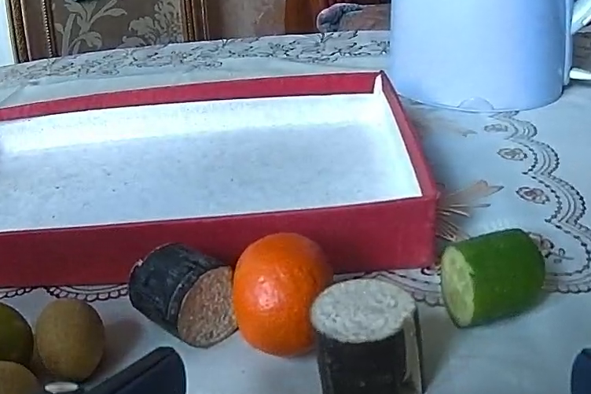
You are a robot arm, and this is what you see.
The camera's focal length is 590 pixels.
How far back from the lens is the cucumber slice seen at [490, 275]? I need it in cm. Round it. 21 centimeters or so.
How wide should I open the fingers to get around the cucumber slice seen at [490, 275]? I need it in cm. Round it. Best guess: 4 centimeters.
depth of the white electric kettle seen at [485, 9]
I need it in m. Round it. The white electric kettle seen at [485, 9] sits about 0.43 meters away.
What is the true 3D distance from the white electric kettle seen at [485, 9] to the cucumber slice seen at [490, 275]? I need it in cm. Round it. That's roughly 28 centimeters.
